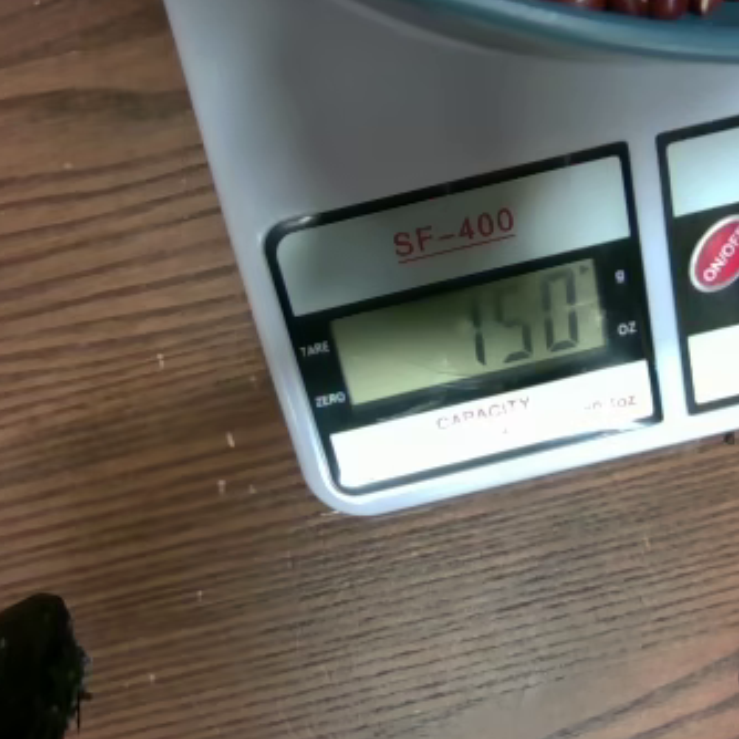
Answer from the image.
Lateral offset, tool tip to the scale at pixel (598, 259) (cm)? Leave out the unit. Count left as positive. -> -3.2
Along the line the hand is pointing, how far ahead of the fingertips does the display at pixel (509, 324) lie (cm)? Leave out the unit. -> 6.0
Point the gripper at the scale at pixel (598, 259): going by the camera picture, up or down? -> up
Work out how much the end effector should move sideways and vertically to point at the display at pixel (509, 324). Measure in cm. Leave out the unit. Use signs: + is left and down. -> [-1.6, -2.2]
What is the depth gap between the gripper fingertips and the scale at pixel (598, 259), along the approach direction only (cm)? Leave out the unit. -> 6.3
